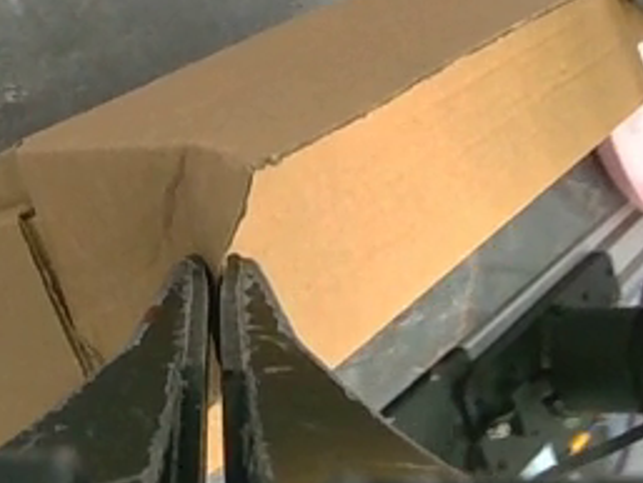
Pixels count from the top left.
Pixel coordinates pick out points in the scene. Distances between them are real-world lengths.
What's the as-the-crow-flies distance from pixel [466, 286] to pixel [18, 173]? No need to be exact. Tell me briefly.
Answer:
Straight-line distance, pixel [466, 286] to pixel [18, 173]: 43 cm.
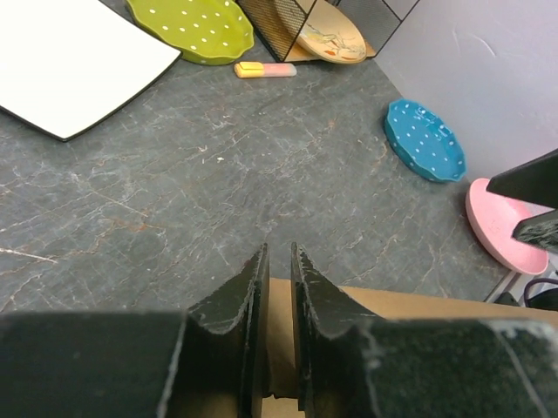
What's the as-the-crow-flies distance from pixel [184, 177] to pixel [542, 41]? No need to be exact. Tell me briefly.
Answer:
Straight-line distance, pixel [184, 177] to pixel [542, 41]: 64 cm.
